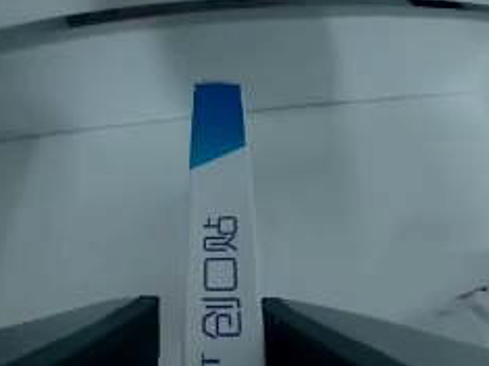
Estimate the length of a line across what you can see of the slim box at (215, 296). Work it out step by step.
Physical size ~ 2.1 cm
Opposite edges: (186, 296), (259, 296)
Size in pixels = 259 - 186 = 73 px
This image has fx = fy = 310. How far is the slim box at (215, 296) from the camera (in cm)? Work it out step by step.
Depth = focal length * physical size / size in pixels = 310 * 2.1 / 73 = 8.9 cm
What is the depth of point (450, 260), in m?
0.158
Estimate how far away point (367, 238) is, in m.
0.168
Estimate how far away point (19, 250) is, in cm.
16.8
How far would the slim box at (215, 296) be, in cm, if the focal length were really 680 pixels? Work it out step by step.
Depth = focal length * physical size / size in pixels = 680 * 2.1 / 73 = 19.6 cm
